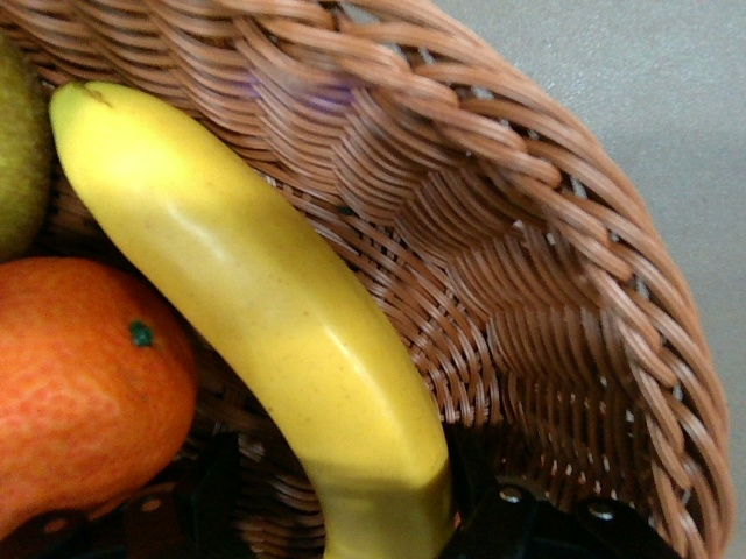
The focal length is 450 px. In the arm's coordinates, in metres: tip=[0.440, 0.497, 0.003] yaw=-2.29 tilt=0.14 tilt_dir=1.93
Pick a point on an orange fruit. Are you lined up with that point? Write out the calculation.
Orange fruit: pixel (81, 386)
Spot straight below the gripper: (346, 445)
Offset right in the image ≈ -0.051 m
Offset up in the image ≈ 0.051 m
Image right, in the arm's axes = (cos(yaw), sin(yaw)) = (cos(-2.29), sin(-2.29)) = (-0.659, -0.752)
Image up, in the arm's axes = (-sin(yaw), cos(yaw)) = (0.752, -0.659)
Move = offset right * image right + offset up * image up = -0.051 * (-0.659, -0.752) + 0.051 * (0.752, -0.659) = (0.072, 0.005) m
Target = tip + move = (0.440, 0.497) + (0.072, 0.005) = (0.512, 0.502) m
Distance to move = sqrt(0.072^2 + 0.005^2) = 0.072 m
Lined up (within 0.02 m)? 0.072 >= 0.02, so no
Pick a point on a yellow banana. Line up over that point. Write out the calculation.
Yellow banana: pixel (267, 303)
Spot straight below the gripper: (346, 445)
Offset right in the image ≈ -0.011 m
Offset up in the image ≈ 0.067 m
Image right, in the arm's axes = (cos(yaw), sin(yaw)) = (cos(-2.29), sin(-2.29)) = (-0.659, -0.752)
Image up, in the arm's axes = (-sin(yaw), cos(yaw)) = (0.752, -0.659)
Move = offset right * image right + offset up * image up = -0.011 * (-0.659, -0.752) + 0.067 * (0.752, -0.659) = (0.058, -0.036) m
Target = tip + move = (0.440, 0.497) + (0.058, -0.036) = (0.498, 0.461) m
Distance to move = sqrt(0.058^2 + (-0.036)^2) = 0.068 m
Lined up already (within 0.02 m)? 0.068 >= 0.02, so no
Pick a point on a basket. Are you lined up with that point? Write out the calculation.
Basket: pixel (548, 267)
Spot straight below the gripper: (346, 445)
Offset right in the image ≈ 0.057 m
Offset up in the image ≈ 0.073 m
Image right, in the arm's axes = (cos(yaw), sin(yaw)) = (cos(-2.29), sin(-2.29)) = (-0.659, -0.752)
Image up, in the arm's axes = (-sin(yaw), cos(yaw)) = (0.752, -0.659)
Move = offset right * image right + offset up * image up = 0.057 * (-0.659, -0.752) + 0.073 * (0.752, -0.659) = (0.017, -0.091) m
Target = tip + move = (0.440, 0.497) + (0.017, -0.091) = (0.457, 0.406) m
Distance to move = sqrt(0.017^2 + (-0.091)^2) = 0.093 m
Lined up (within 0.02 m)? 0.093 >= 0.02, so no
